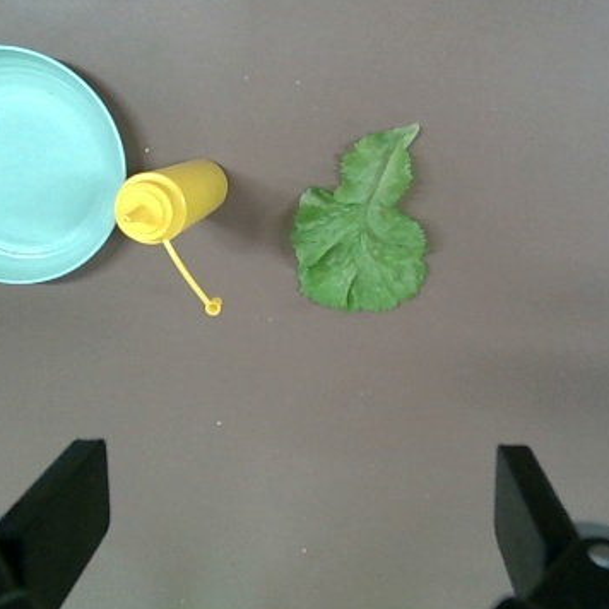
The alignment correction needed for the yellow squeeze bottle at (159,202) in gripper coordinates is 10.7 cm left and 4.0 cm up.
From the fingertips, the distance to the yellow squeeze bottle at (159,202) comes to 28.5 cm.
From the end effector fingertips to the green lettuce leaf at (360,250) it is 40.6 cm.
